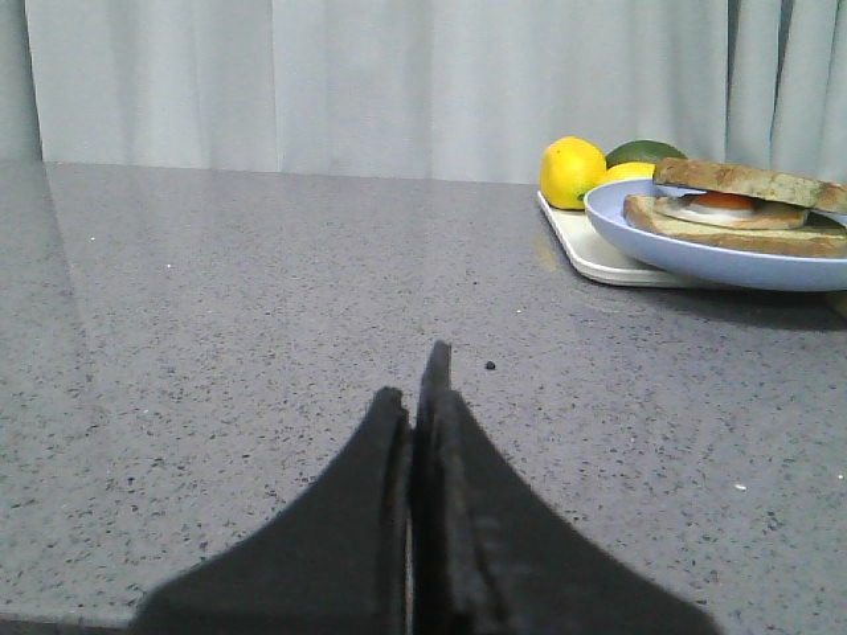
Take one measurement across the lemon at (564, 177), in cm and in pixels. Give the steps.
Real span ≈ 6.8 cm
Opposite edges: (551, 202), (586, 140)
Apparent span = √((586 − 551)² + (202 − 140)²) = 71 px
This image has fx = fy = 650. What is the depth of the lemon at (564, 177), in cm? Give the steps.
Depth = focal length × real span ÷ apparent span = 650 × 6.8 ÷ 71 = 62.3 cm
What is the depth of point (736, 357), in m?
0.356
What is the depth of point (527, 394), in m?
0.313
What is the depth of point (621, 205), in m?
0.537
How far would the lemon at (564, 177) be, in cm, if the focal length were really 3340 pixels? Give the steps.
Depth = focal length × real span ÷ apparent span = 3340 × 6.8 ÷ 71 = 319.9 cm
